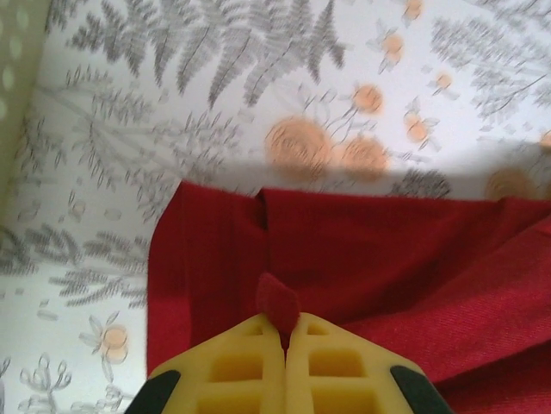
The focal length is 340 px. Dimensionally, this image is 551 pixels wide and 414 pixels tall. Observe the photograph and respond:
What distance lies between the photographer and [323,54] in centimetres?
20.8

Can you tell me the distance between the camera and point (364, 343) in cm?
7.3

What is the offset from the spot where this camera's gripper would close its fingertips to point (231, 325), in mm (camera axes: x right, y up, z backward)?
(-26, -26, -78)

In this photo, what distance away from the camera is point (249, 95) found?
195 mm

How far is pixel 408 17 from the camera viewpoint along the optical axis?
223 millimetres

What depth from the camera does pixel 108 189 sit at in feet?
0.570

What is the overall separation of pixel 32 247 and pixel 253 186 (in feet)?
0.376

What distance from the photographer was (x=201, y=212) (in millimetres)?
179

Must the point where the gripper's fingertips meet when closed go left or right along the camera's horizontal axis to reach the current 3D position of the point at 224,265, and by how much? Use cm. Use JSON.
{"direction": "left", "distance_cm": 3.0}

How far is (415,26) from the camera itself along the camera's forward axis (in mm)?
224

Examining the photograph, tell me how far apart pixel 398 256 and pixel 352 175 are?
0.054 meters

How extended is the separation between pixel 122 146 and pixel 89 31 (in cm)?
6.7

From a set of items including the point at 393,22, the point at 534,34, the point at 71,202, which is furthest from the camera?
the point at 534,34

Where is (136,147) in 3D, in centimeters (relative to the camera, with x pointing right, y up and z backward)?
(-7.6, 3.2, -17.9)

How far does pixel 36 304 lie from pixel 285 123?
159 millimetres

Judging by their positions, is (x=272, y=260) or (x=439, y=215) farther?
(x=439, y=215)

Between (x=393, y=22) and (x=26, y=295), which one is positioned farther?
(x=393, y=22)

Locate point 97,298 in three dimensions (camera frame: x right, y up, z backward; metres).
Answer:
(-0.090, -0.046, -0.166)

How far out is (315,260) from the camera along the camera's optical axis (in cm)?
18.5

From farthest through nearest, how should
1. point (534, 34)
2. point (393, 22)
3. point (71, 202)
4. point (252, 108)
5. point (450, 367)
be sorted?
point (534, 34) > point (393, 22) > point (252, 108) > point (71, 202) > point (450, 367)

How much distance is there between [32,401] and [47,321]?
0.118 ft

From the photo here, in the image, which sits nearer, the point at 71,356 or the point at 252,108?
the point at 71,356

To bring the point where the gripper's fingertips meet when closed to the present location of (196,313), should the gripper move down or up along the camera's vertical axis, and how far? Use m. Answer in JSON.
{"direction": "down", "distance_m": 0.020}

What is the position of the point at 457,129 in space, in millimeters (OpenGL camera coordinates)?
(118, 51, -220)

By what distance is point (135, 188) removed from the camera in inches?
6.95

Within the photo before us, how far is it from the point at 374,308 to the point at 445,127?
0.416ft

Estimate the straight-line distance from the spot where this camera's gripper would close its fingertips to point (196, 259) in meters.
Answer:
0.092
